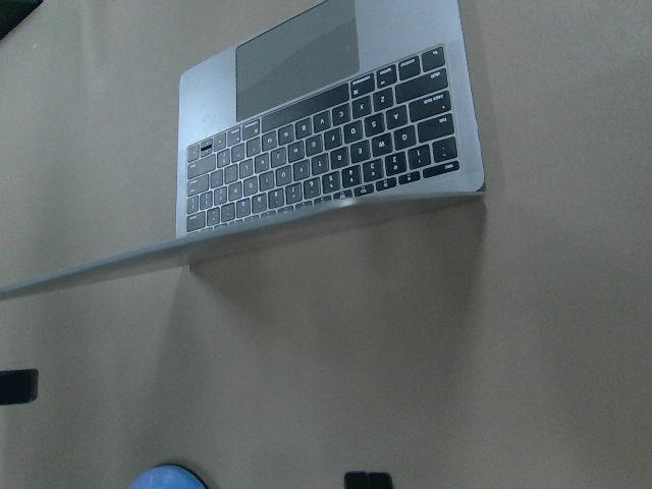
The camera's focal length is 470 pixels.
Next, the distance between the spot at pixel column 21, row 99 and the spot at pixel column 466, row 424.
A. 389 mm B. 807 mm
B
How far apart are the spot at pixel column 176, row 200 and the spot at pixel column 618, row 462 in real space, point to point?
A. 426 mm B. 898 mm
A
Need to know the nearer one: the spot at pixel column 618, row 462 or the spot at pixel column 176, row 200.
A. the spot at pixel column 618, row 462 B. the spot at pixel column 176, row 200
A
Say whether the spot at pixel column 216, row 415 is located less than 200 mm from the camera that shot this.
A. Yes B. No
B
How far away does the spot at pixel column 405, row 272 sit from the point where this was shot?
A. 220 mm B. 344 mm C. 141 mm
B
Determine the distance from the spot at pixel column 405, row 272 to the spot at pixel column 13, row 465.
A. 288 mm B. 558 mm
B
